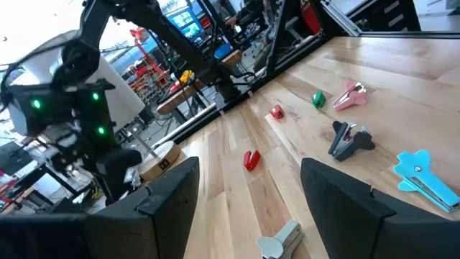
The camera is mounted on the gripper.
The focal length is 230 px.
Operator: On which side, left or right, of the fingers is the pink staple remover at <352, 97>?
Robot: right
Operator: Is the pink staple remover at <352, 97> still farther away than 20 inches along the line the tool tip is pointing?
Robot: No
